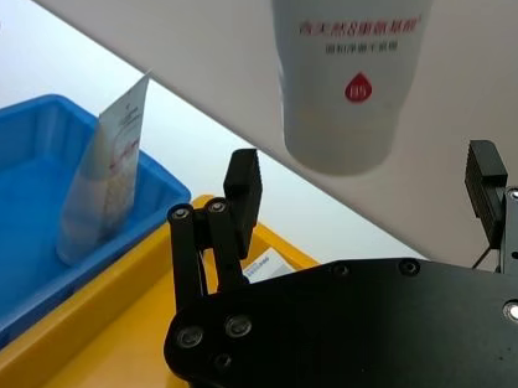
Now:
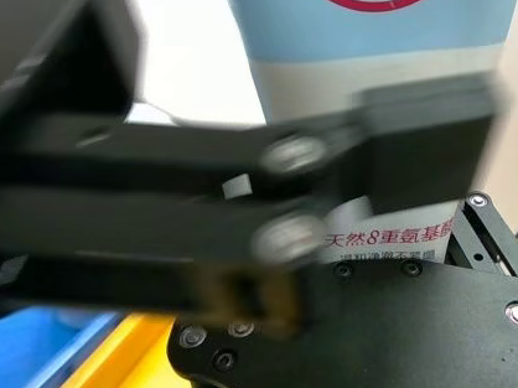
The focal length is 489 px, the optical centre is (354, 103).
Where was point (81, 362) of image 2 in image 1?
[82, 286]
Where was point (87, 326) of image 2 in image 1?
[90, 256]
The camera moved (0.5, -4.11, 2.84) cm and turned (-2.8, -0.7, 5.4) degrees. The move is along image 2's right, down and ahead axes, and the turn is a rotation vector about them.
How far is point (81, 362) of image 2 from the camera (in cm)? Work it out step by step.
In image 1: (82, 286)
Lens distortion: small
Without the rotation = (82, 286) rotated by (2.8, 0.7, -5.4) degrees = (111, 282)
Disparity in y = 282 − 362 = -80 px
Pixels from centre = 282 − 103 = 179 px
Depth = (focal length × move down − pixels from centre × move ahead) / disparity = (489 × (-4.11) − 179 × 2.84) / (-80) = (-2009.79 − 508.36) / (-80) = -2518.15 / (-80) = 31.5 cm
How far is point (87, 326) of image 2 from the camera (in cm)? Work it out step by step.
In image 1: (90, 256)
Lens distortion: small
Without the rotation = (90, 256) rotated by (2.8, 0.7, -5.4) degrees = (116, 253)
Disparity in y = 253 − 326 = -73 px
Pixels from centre = 253 − 103 = 150 px
Depth = (focal length × move down − pixels from centre × move ahead) / disparity = (489 × (-4.11) − 150 × 2.84) / (-73) = (-2009.79 − 426) / (-73) = -2435.79 / (-73) = 33.4 cm
